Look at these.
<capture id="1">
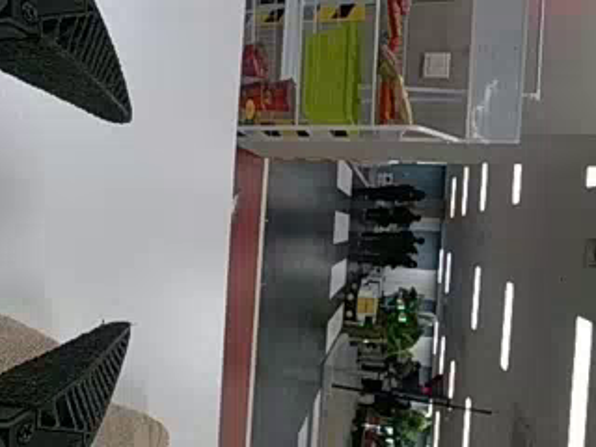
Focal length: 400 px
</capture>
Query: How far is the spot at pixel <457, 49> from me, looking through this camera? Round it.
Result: The spot at pixel <457, 49> sits about 7 feet away.
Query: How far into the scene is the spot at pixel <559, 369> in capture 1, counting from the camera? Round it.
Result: Roughly 14 feet from the viewpoint.
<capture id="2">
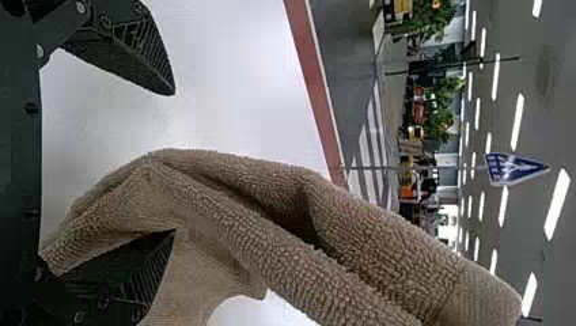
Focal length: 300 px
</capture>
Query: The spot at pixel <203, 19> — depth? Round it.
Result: Approximately 1 foot.
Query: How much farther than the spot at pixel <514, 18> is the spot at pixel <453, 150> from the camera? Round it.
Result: 10 feet behind.
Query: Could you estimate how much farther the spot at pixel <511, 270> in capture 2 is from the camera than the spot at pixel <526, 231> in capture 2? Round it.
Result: It's 3 feet farther away.
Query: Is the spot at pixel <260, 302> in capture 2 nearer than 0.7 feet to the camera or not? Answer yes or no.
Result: No
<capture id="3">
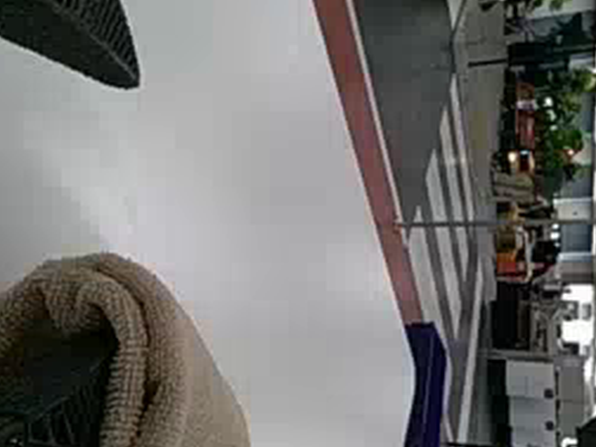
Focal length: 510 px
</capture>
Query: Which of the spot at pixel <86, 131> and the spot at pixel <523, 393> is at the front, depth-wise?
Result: That's the spot at pixel <86, 131>.
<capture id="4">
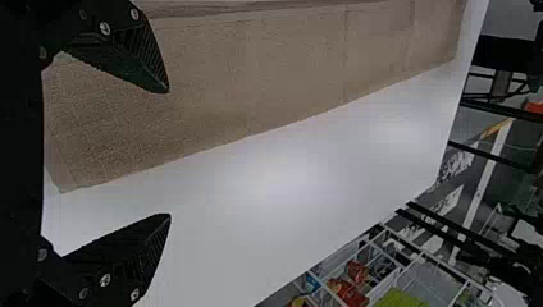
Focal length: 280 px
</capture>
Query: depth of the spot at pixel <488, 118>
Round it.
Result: The camera is 12 feet from the spot at pixel <488, 118>.
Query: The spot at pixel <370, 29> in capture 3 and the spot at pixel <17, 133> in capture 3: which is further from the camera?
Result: Looks like the spot at pixel <370, 29> in capture 3.
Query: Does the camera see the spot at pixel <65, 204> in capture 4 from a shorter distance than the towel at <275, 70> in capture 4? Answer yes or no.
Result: Yes
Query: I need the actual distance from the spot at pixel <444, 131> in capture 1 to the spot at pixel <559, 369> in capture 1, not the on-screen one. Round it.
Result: approx 11 feet
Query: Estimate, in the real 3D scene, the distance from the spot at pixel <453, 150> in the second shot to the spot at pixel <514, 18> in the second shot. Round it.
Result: It's about 13 feet.
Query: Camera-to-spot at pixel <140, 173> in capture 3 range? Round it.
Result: Close to 1 foot.
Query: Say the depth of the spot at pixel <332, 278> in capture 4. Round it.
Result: Roughly 6 feet from the viewpoint.
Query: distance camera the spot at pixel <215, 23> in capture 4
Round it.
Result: Close to 1 foot.
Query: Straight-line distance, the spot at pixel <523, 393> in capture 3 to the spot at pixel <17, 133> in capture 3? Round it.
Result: Estimated: 29 feet.
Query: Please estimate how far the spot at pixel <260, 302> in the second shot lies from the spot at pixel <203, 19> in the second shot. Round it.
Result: approx 1 foot
